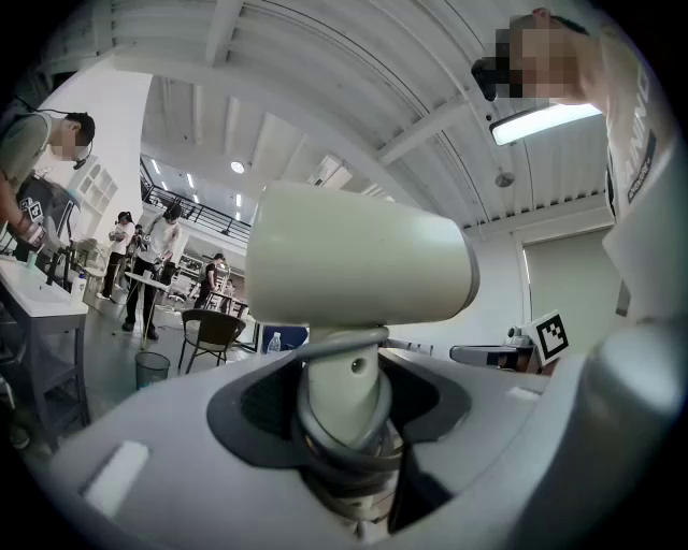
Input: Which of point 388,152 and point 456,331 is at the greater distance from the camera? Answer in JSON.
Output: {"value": "point 456,331"}
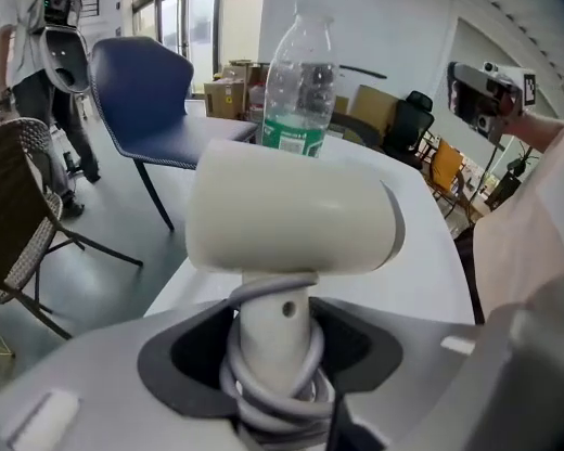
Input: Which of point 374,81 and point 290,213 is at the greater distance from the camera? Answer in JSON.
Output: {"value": "point 374,81"}
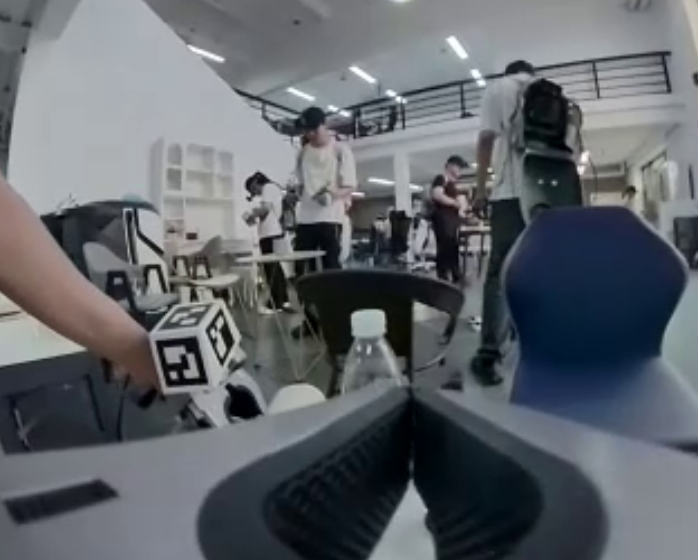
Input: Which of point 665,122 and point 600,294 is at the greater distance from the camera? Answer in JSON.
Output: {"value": "point 665,122"}
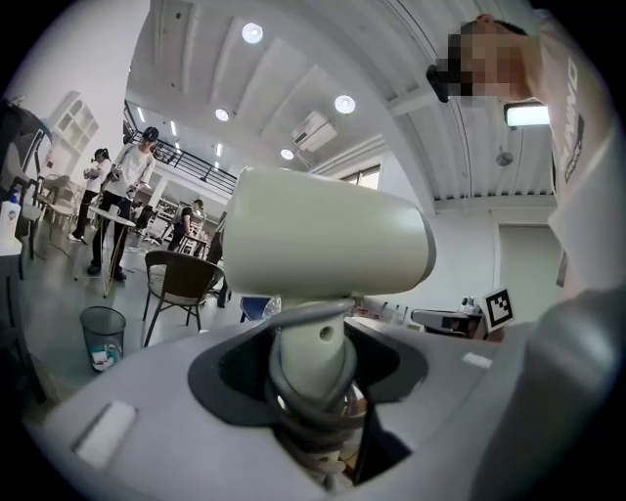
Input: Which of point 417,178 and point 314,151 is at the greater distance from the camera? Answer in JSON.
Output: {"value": "point 314,151"}
